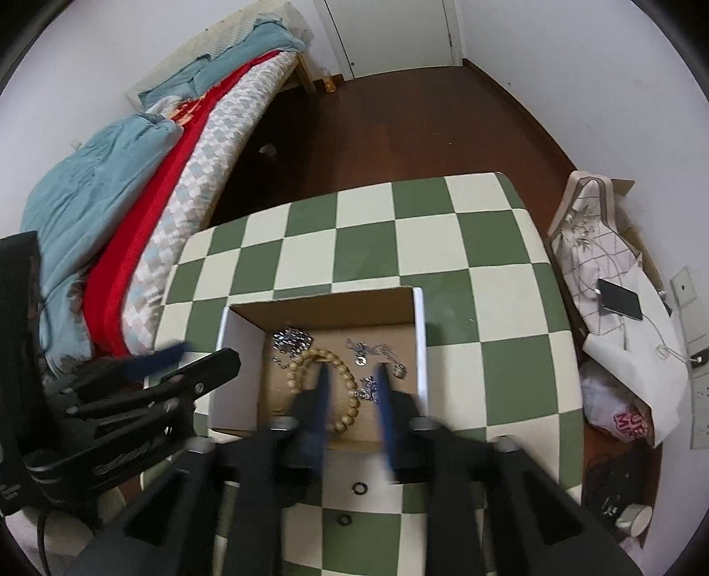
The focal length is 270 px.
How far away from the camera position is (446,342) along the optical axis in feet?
0.820

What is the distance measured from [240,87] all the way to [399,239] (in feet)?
3.674

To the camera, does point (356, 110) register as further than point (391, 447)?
Yes

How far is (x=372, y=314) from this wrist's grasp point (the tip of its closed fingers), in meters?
0.126

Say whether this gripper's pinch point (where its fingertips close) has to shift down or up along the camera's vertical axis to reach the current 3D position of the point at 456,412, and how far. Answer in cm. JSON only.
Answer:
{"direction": "down", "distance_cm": 6.4}

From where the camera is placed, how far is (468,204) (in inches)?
12.16

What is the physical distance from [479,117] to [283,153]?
1.060m

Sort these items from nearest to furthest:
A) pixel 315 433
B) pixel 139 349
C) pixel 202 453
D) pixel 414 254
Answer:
pixel 202 453 → pixel 315 433 → pixel 414 254 → pixel 139 349

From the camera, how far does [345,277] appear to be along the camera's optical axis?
0.311 m

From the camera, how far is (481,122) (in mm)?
1035

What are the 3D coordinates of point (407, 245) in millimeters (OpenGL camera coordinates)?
(63, 64, -307)

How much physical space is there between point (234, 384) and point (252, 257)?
19.4cm

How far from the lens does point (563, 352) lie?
209 mm

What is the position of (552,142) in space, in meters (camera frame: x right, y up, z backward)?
(0.867, 0.691, -0.795)

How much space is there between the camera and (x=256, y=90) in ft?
2.705

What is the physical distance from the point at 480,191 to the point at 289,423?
1.152 ft

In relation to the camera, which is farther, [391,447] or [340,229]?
[340,229]

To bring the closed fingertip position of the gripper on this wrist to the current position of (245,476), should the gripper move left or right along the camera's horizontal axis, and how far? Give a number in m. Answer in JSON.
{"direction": "left", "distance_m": 0.030}

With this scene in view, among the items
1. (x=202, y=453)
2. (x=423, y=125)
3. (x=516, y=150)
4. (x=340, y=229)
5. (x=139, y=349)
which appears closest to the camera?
(x=202, y=453)

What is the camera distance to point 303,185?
1114mm

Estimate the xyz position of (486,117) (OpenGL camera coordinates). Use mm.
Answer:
(691, 951, -1047)

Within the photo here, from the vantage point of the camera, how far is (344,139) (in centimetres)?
120.3

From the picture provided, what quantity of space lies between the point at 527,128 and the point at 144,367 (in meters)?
1.599

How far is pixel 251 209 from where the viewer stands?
114.6 cm

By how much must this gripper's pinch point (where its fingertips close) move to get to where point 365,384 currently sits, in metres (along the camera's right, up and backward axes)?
(0.011, -0.043, -0.124)

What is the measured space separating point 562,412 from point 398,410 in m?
0.217
